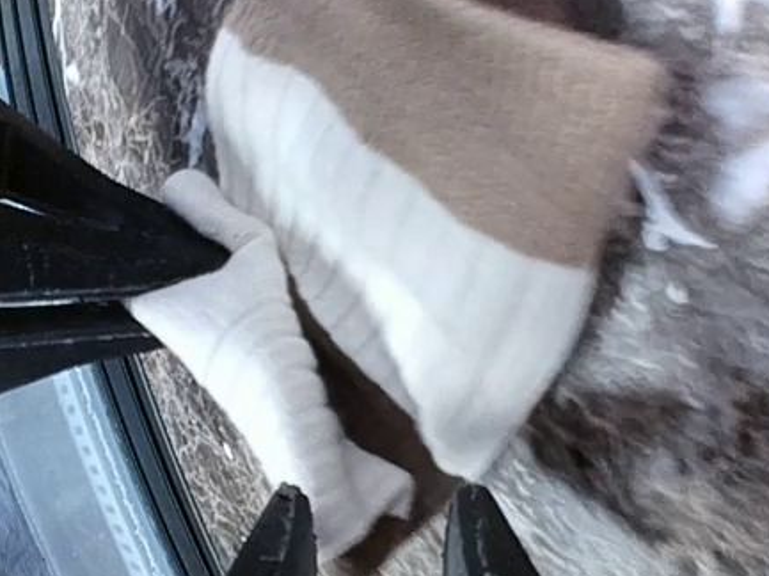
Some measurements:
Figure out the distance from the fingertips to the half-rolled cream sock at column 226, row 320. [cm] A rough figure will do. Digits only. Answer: 5
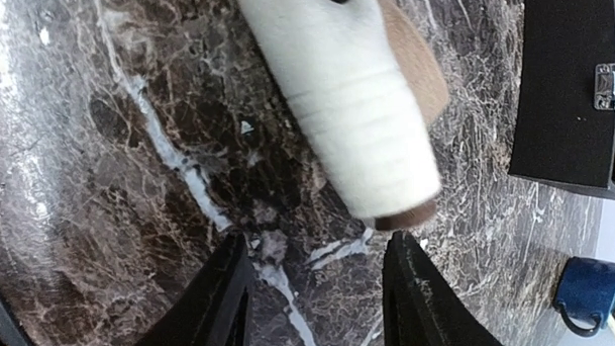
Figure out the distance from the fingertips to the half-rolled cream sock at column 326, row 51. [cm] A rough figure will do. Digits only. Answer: 5
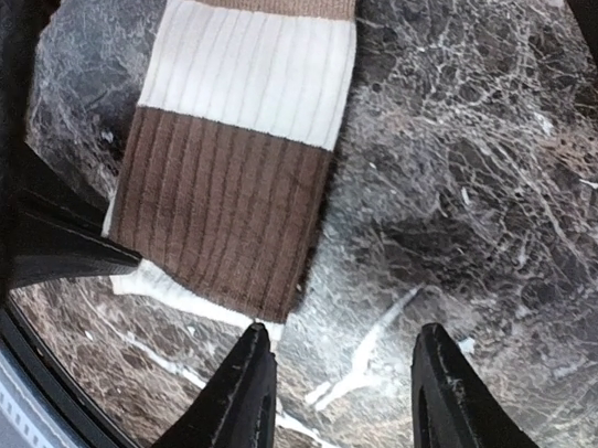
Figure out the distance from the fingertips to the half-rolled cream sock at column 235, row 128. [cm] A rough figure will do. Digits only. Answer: 9
